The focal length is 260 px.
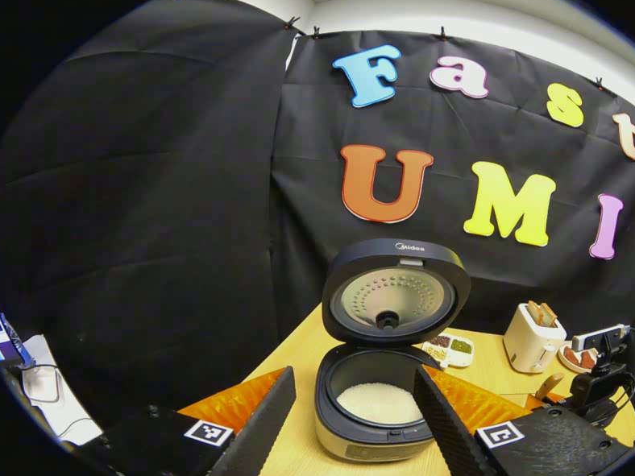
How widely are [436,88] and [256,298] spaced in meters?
1.129

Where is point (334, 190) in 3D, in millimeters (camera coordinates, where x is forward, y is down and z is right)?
(908, -194, 58)

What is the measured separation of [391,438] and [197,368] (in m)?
0.756

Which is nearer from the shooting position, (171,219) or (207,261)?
(171,219)

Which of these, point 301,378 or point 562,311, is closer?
point 301,378

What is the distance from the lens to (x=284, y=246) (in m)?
0.999

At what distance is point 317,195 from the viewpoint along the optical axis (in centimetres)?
92.3

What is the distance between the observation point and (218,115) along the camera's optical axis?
0.672m

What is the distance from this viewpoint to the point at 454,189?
2.548 ft

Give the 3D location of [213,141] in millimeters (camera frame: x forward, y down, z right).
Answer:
(689, -334, -325)

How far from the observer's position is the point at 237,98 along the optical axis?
0.705m

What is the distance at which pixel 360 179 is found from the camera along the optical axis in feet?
2.880

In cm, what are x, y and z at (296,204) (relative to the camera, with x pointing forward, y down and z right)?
(94.1, -14.1, -8.1)

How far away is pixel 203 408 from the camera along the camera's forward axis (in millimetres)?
83

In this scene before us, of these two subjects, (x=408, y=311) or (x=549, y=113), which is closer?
(x=408, y=311)

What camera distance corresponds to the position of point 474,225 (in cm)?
76.6

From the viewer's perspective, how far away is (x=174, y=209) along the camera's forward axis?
63.5cm

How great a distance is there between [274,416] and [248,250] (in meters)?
0.832

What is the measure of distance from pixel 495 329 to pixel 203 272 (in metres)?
1.058

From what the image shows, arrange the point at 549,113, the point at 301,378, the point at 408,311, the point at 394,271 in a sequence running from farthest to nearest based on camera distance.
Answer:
the point at 549,113 → the point at 301,378 → the point at 408,311 → the point at 394,271

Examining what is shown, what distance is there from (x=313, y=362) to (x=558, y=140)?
117.4cm

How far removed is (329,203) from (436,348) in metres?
0.652

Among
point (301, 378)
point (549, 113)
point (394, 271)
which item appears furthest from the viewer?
point (549, 113)
